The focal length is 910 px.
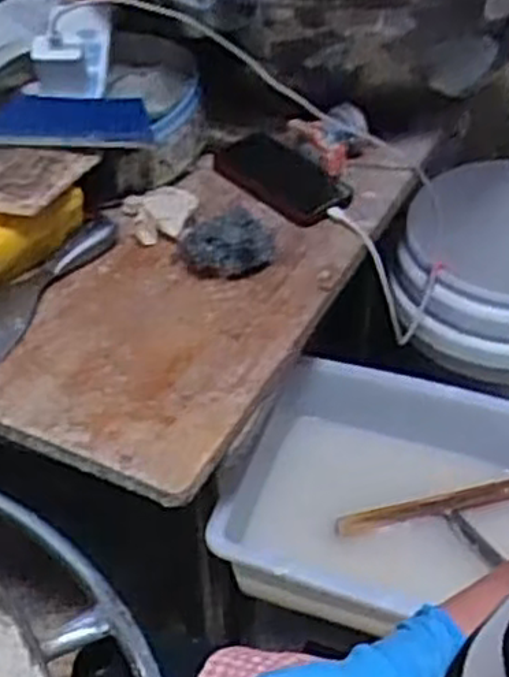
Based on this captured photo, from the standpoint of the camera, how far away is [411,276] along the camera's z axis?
3.795 feet

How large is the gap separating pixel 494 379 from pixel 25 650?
0.749 metres

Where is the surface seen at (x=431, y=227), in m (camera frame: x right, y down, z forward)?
(0.218, -0.133, 1.187)

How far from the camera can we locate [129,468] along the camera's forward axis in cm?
73.2

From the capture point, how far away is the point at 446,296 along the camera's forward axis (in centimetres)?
113.9

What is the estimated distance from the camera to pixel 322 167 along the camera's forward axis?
1010 mm

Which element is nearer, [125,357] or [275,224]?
[125,357]

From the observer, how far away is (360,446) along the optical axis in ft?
3.353

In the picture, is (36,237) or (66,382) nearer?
(66,382)

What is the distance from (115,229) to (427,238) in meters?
0.423

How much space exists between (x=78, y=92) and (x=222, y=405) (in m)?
0.492

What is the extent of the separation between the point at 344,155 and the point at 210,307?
9.87 inches

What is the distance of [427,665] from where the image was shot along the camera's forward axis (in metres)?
0.410

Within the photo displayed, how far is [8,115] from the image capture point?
100.8 cm

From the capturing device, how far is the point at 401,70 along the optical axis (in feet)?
3.530

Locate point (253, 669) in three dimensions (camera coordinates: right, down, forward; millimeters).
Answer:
(0, 251, 661)

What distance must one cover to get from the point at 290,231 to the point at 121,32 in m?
0.337

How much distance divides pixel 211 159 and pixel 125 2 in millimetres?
179

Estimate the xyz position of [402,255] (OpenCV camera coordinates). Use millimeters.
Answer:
(179, -97, 1157)

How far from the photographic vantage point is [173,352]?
2.723ft

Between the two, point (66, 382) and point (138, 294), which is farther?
point (138, 294)
